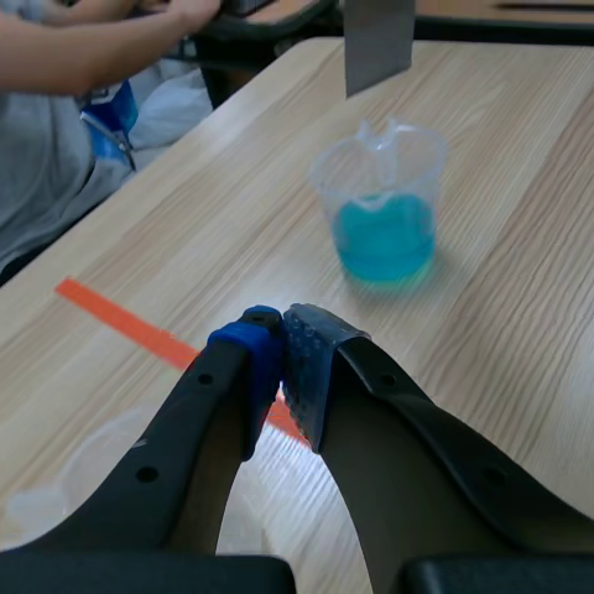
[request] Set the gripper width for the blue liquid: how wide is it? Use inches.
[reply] 2.7
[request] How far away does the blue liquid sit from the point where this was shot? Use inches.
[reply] 13.4
